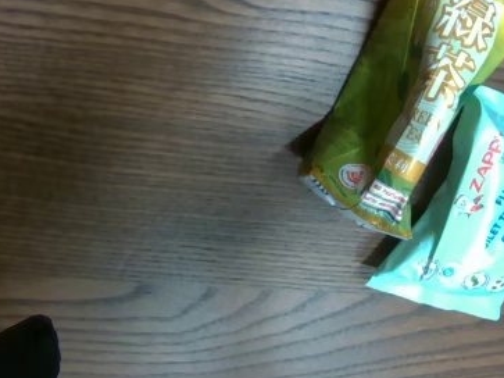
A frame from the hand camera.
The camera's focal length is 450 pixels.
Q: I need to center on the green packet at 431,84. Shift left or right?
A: Right for the green packet at 431,84.
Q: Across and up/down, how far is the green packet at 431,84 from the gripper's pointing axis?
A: It's 5.6 cm to the right and 3.0 cm up.
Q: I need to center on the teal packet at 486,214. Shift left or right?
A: Right for the teal packet at 486,214.
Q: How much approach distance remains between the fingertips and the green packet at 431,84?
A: That'd be 10.1 cm.
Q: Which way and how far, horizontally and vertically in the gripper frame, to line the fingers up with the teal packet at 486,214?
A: In the end effector's frame, pointing the fingers straight at the teal packet at 486,214 calls for a shift of 9.8 cm to the right and 3.9 cm down.
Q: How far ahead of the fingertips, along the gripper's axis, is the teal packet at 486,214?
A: 12.0 cm.
